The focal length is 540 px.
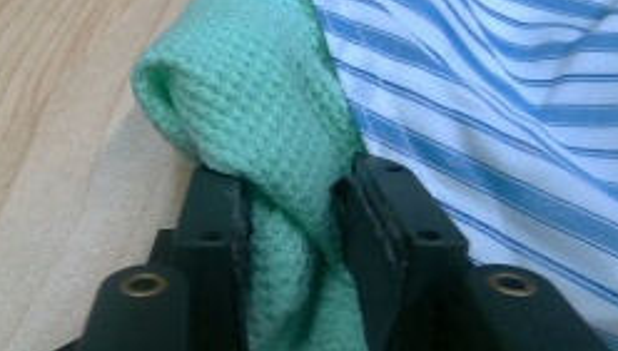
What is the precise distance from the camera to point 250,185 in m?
0.093

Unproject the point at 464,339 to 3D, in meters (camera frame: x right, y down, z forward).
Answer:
(0.020, 0.021, 0.071)

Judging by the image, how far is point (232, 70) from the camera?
93 millimetres

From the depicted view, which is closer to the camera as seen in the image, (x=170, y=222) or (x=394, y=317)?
(x=394, y=317)

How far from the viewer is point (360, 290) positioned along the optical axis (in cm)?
9.0

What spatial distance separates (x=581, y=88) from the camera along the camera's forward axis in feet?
0.416

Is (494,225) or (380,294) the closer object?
(380,294)

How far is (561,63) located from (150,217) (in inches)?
4.01

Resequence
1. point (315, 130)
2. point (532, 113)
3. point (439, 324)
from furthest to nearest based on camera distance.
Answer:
1. point (532, 113)
2. point (315, 130)
3. point (439, 324)

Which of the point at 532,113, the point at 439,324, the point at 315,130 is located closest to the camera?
the point at 439,324

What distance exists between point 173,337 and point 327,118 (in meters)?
0.057

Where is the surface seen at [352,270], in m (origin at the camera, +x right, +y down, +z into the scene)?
(0.007, 0.016, 0.092)

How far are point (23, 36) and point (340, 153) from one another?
0.088 metres

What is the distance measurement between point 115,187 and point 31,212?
0.018 metres

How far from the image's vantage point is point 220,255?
7.2cm

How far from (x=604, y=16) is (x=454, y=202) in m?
0.075

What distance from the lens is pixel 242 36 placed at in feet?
0.321

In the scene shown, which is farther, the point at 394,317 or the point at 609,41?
the point at 609,41

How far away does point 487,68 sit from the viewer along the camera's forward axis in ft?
0.426

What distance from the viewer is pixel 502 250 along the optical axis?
105mm

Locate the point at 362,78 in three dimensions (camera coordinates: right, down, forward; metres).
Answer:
(0.010, -0.019, 0.110)

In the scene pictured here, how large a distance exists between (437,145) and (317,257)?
0.034 m

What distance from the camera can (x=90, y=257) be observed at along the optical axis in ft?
0.344
